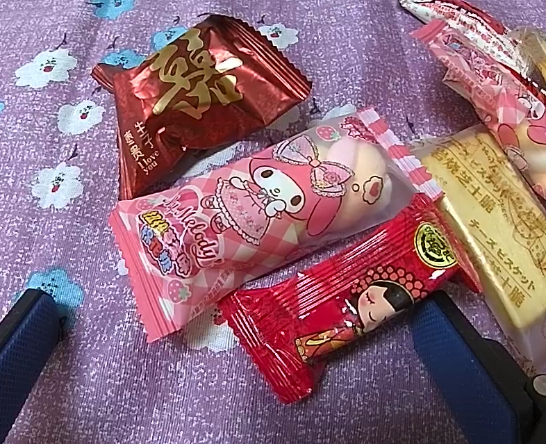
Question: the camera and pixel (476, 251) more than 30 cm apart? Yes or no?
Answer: No

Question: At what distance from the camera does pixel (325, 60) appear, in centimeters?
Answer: About 16.0 cm

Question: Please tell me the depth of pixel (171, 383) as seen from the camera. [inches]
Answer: About 4.1 in

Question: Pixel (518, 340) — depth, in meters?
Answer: About 0.108 m

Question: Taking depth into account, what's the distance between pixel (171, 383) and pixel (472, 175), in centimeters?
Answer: About 10.9 cm

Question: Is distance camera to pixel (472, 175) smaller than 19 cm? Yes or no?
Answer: Yes

